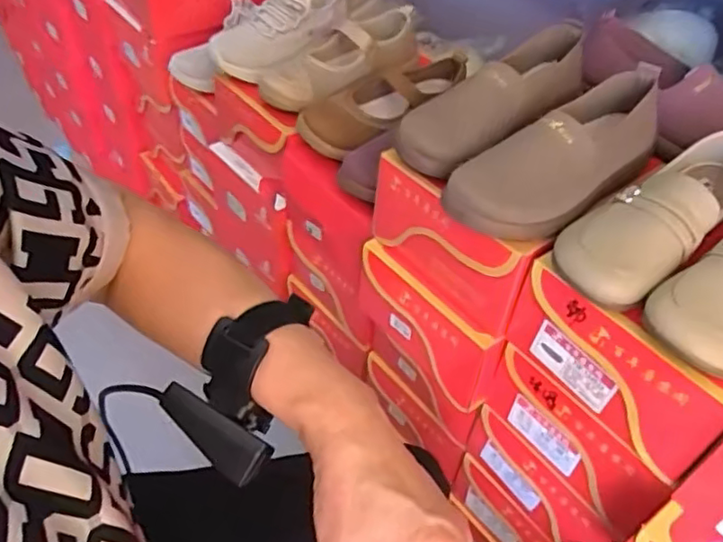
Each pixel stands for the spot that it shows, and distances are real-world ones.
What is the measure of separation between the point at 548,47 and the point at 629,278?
309mm

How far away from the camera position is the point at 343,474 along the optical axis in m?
0.299

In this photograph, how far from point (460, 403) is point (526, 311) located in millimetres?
161

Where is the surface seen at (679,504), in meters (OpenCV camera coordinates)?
(0.252, 0.185, 0.494)

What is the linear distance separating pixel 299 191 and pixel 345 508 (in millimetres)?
556

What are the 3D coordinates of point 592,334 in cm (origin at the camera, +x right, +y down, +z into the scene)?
(18.6, 5.1, 50.2)

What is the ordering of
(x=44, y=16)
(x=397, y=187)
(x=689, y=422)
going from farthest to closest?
(x=44, y=16)
(x=397, y=187)
(x=689, y=422)

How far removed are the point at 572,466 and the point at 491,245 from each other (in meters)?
0.239

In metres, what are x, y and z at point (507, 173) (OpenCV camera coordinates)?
(0.124, -0.082, 0.527)

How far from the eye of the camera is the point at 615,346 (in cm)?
48.9

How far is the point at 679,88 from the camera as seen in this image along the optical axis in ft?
1.986

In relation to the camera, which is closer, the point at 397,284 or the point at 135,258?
the point at 135,258

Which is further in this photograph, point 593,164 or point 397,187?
point 397,187

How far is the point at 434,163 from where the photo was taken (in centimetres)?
56.2

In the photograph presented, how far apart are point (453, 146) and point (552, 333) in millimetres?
189

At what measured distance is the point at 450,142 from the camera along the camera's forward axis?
1.873 feet

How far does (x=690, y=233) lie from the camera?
481mm

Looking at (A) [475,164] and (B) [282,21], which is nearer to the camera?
(A) [475,164]

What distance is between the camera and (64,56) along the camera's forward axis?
1.367 metres

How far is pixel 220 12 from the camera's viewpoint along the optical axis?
3.278 ft

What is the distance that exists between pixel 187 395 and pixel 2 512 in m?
0.149

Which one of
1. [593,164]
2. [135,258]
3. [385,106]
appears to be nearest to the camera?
[135,258]

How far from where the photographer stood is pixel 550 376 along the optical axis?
57.1cm
